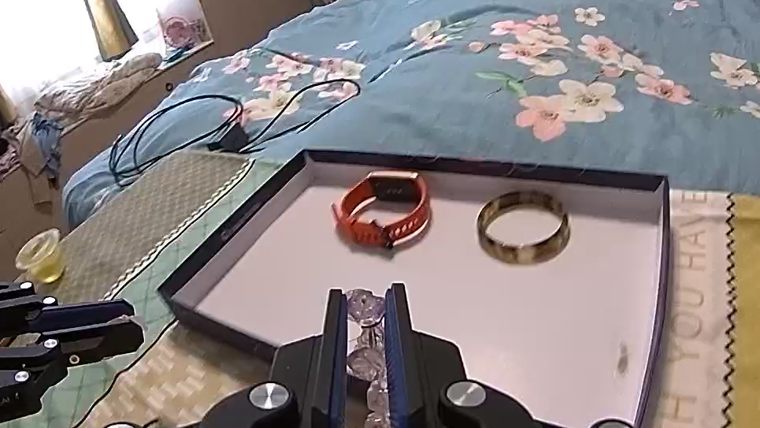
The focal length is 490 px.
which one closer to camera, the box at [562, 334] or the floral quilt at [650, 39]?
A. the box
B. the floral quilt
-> A. the box
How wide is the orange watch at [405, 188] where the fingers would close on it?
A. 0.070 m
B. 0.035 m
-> A. 0.070 m
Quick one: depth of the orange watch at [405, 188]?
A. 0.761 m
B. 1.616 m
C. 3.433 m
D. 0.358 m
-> D. 0.358 m
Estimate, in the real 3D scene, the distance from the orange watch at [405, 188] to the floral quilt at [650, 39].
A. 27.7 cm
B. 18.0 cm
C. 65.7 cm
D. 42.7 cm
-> C. 65.7 cm
